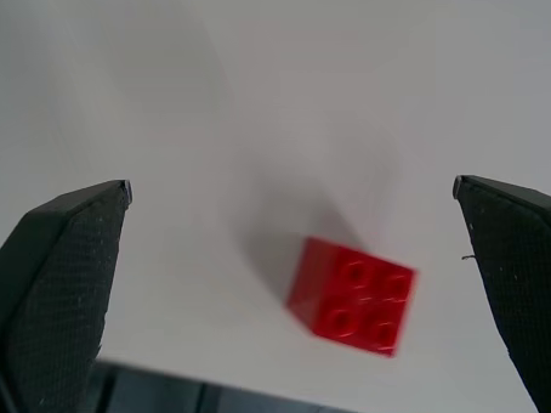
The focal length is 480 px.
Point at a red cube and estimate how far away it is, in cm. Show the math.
Pixel: (348, 296)
Opposite edges: (295, 280), (403, 313)
Size in pixels = √((403 - 295)² + (313 - 280)²) = 113 px
Physical size ≈ 3.8 cm
Distance from the camera = focal length · physical size / size in pixels = 480 · 3.8 / 113 = 16.1 cm
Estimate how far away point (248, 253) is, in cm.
17.1
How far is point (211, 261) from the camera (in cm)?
16.6
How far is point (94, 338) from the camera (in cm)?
8.2
